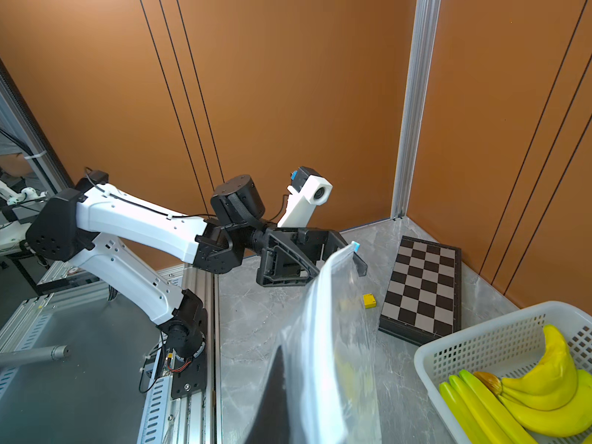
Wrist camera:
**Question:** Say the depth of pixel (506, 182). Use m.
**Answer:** 0.596 m

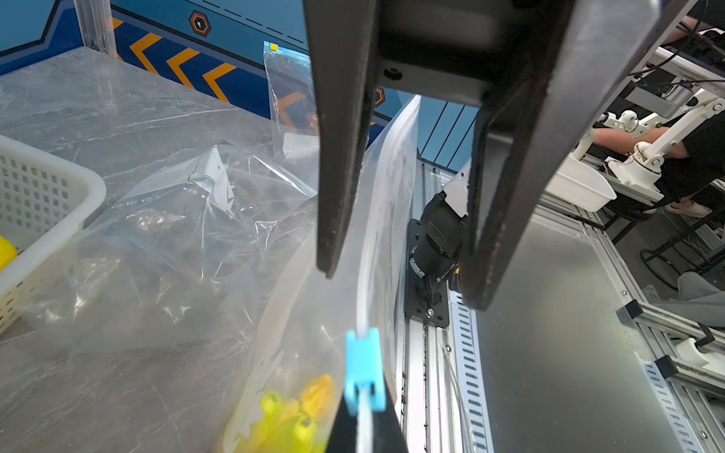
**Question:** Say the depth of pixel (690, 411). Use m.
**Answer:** 0.555 m

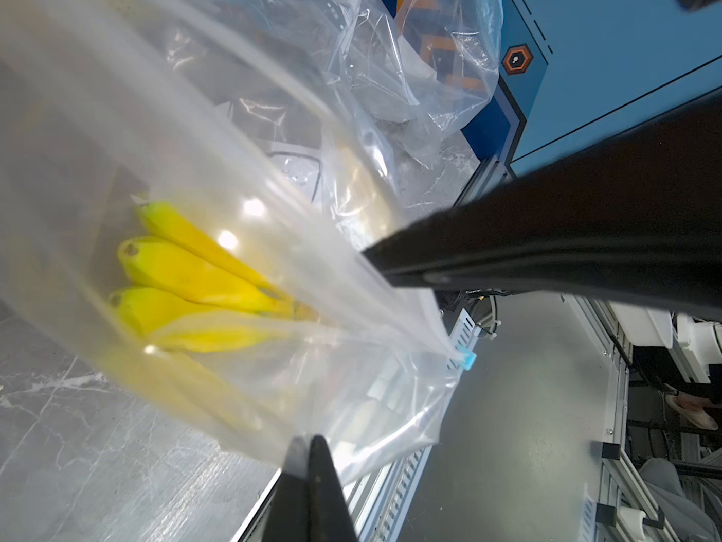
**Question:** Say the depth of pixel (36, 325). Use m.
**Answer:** 0.212 m

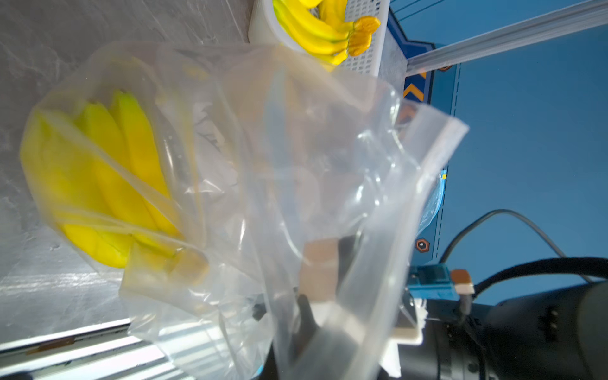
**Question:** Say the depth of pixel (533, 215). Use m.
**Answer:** 0.546 m

